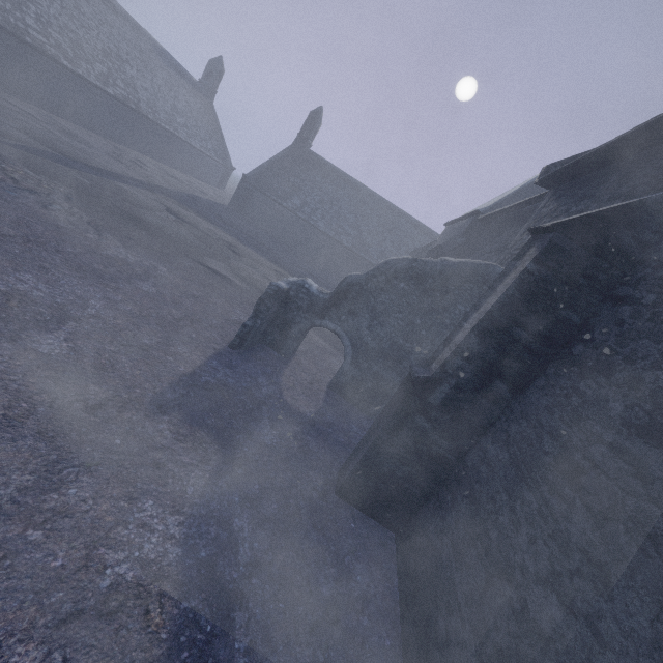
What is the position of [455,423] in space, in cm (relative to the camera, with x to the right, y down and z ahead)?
(174, 129, 466)

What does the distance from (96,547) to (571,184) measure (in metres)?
9.57

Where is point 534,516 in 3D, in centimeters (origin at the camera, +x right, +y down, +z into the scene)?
(191, 174, 312)

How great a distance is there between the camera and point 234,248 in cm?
1678

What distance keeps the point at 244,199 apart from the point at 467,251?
22467mm

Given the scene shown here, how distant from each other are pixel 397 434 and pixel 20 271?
668 cm

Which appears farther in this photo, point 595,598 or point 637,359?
point 637,359

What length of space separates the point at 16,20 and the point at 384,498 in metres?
28.7

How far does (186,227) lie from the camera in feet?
48.8

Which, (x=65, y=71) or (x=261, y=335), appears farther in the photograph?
(x=65, y=71)

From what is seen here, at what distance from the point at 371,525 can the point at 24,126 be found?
19966 millimetres

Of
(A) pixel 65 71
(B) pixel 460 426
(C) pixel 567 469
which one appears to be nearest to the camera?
(C) pixel 567 469

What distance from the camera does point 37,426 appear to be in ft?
11.5

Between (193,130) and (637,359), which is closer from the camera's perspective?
(637,359)

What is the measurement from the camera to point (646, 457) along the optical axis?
8.33ft

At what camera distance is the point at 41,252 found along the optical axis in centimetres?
643

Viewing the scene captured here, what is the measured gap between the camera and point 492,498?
3.73 meters

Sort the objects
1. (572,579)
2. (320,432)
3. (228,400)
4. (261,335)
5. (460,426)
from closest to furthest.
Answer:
(572,579)
(460,426)
(228,400)
(320,432)
(261,335)

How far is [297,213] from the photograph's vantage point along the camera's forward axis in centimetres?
3059

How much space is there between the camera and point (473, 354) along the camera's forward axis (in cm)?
442

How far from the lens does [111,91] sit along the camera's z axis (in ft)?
77.4

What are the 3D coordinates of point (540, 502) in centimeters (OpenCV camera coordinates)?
(198, 163, 315)

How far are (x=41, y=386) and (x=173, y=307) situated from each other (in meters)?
3.82
